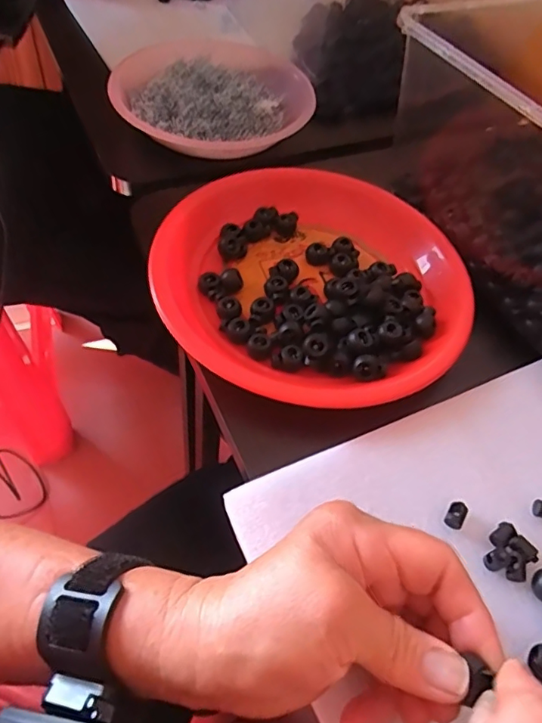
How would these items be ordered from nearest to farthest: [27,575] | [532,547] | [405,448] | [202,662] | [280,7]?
[202,662] → [27,575] → [532,547] → [405,448] → [280,7]

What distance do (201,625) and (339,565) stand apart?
6.1 cm

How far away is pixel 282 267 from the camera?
0.403 m

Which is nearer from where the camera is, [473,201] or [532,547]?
[532,547]

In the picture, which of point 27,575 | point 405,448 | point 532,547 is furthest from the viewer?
point 405,448

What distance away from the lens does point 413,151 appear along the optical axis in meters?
0.506

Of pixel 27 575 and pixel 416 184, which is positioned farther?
pixel 416 184

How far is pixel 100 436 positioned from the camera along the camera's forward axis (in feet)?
3.696

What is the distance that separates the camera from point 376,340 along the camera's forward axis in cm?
36.3

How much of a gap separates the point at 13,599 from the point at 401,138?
0.490 meters

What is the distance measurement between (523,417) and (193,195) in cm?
29.1

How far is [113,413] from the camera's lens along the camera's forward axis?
1163 mm

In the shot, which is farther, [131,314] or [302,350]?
[131,314]

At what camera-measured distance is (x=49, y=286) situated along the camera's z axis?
29.39 inches

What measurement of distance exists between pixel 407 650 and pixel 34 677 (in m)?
0.173

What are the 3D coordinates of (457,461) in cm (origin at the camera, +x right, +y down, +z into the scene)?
(11.3, 6.0, 33.0)

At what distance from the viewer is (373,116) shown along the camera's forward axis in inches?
23.15

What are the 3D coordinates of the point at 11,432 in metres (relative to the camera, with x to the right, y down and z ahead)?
(-0.469, 0.129, 0.969)

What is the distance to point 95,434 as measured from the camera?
1.130 m

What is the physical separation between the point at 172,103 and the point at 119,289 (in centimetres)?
35.4

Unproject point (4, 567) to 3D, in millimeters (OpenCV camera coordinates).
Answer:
(-128, 99, 259)

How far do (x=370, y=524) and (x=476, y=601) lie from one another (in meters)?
0.050

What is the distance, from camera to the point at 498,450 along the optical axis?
0.336m
